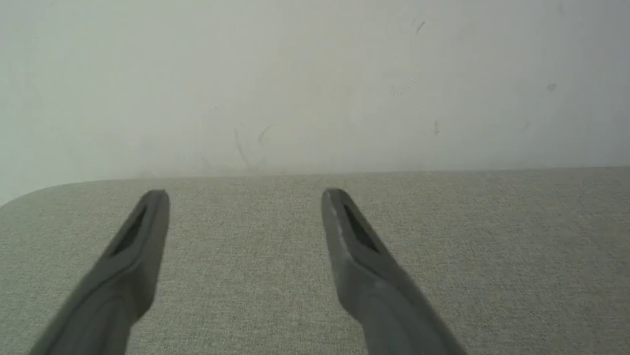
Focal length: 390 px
What distance is the point at 272,13 from the camera at?
The camera is separated from the point at 272,13 by 42.4 cm.
Less than 14 cm between the lens and the point at 594,192?
No.
What's the range from the camera to the point at 611,147?
The point at 611,147 appears at a camera distance of 50.6 cm.
Is the point at 217,89 more in the foreground than the point at 22,171?
Yes.
What's the range from the camera to the point at 289,194?
The camera's distance to the point at 289,194 comes out to 35.9 cm.
How far is the point at 425,329 located from the point at 289,194?
As the crow flies, the point at 425,329 to the point at 289,194 is 29.2 cm.
